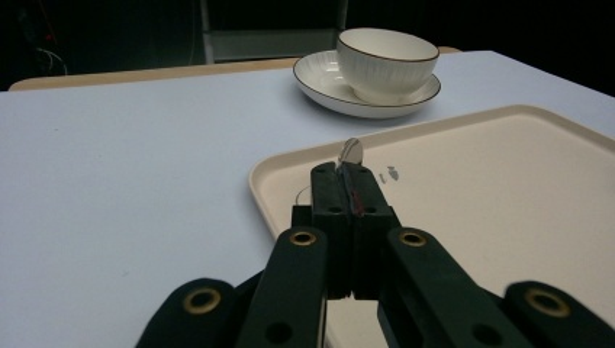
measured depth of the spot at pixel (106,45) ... 147 cm
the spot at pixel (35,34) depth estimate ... 138 cm
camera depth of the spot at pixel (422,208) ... 25 cm
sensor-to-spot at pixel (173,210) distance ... 23 cm
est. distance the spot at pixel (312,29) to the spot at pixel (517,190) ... 175 cm
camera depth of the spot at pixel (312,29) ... 180 cm
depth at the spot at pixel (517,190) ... 27 cm
